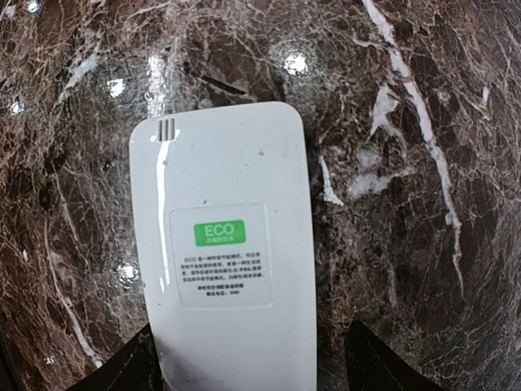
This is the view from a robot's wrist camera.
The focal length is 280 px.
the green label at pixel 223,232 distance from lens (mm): 79
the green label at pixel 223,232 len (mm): 15
